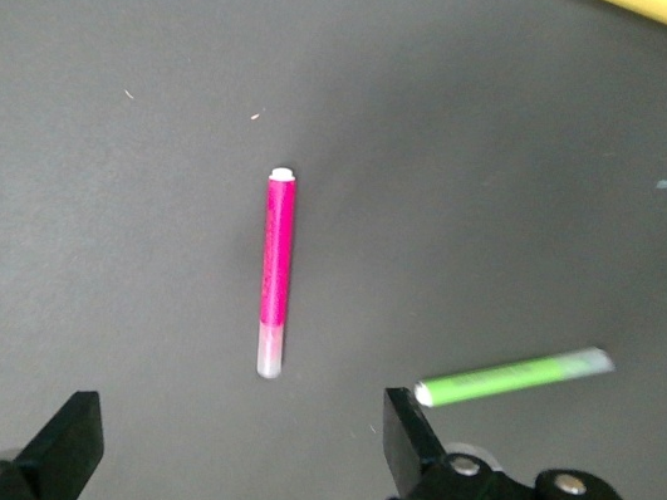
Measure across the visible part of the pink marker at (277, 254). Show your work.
True size: about 14.0 cm
Endpoints: (270, 378), (282, 168)
Apparent size = sqrt((282 - 270)^2 + (378 - 168)^2) = 210 px
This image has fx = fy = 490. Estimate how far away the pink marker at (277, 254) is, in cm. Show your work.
Depth = focal length * true size / apparent size = 490 * 14.0 / 210 = 32.7 cm
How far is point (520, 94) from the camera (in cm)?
30.2
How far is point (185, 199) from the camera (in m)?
0.301
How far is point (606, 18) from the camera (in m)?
0.297
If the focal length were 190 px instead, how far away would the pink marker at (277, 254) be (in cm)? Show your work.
Depth = focal length * true size / apparent size = 190 * 14.0 / 210 = 12.7 cm
